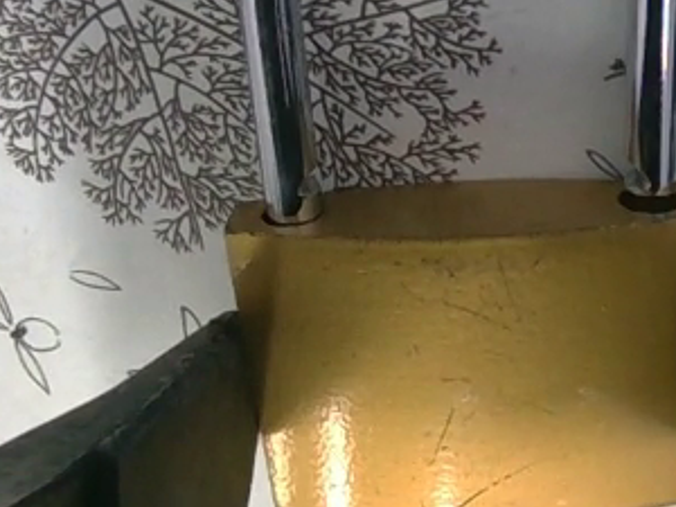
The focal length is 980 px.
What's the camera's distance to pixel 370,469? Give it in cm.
About 14.2 cm.

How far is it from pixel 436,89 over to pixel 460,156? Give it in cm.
Roughly 1.1 cm in a straight line.

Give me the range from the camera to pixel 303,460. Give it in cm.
14.5 cm or so.

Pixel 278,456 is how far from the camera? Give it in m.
0.147 m, roughly.

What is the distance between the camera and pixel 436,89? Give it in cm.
That's 13.3 cm.

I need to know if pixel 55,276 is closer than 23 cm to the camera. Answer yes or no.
yes

